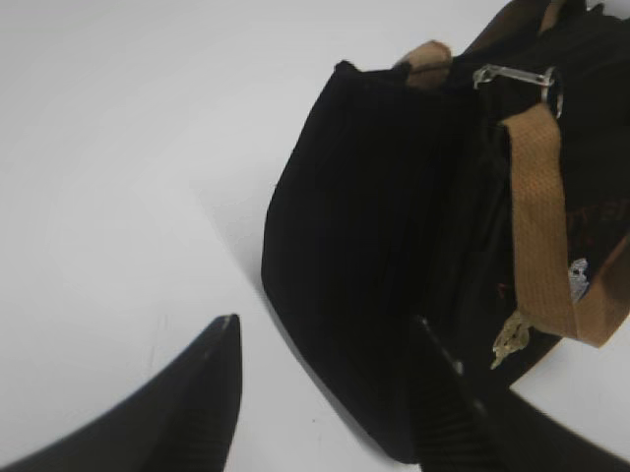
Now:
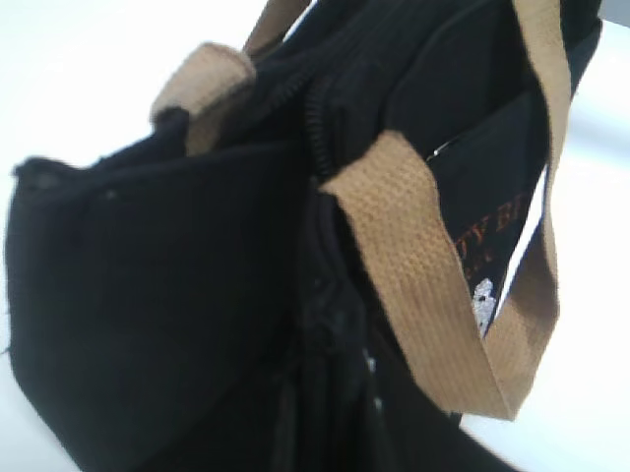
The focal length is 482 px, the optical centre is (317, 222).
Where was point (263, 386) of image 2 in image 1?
on the gripper
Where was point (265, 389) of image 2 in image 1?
on the gripper
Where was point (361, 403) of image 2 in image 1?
on the gripper
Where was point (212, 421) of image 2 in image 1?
on the gripper
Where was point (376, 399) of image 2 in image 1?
on the gripper
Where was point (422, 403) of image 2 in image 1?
on the gripper
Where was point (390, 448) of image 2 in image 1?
on the gripper
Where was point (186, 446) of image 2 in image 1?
on the gripper
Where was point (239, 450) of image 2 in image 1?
on the gripper
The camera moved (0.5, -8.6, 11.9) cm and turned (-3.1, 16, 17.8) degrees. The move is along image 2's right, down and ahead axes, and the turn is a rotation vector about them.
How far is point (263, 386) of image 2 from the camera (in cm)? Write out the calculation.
In image 1: it moves with the camera, so can't triangulate
Estimated depth: about 8.3 cm
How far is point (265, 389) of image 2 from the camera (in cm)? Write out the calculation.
In image 1: it moves with the camera, so can't triangulate
Estimated depth: about 8.3 cm
